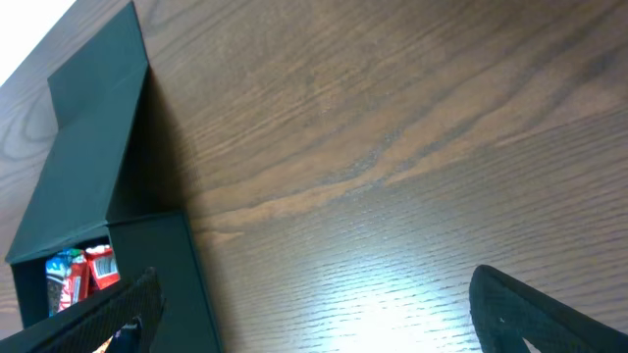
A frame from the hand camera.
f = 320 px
In this camera frame, is the lid above or below where the gripper is pointing, i.e. should it move up or down? Reply in plain English.
Answer:
To face the lid head-on, the arm should shift in its camera frame up.
Depth to the lid, please. Give it in inches. Reply in plain English.
Answer:
Relative to the camera, the lid sits at a depth of 15.4 in.
distance gripper fingertips→the red snack packet @ 101,260, in inches? Reply in plain English.
Answer:
From the fingertips, the distance to the red snack packet @ 101,260 comes to 12.6 in.
Estimate how far the lid sits to the left or right of the gripper tips. Give it in inches. Reply in plain English.
Answer:
Centering the tool tip on the lid calls for a sideways translation of 10.6 in left.
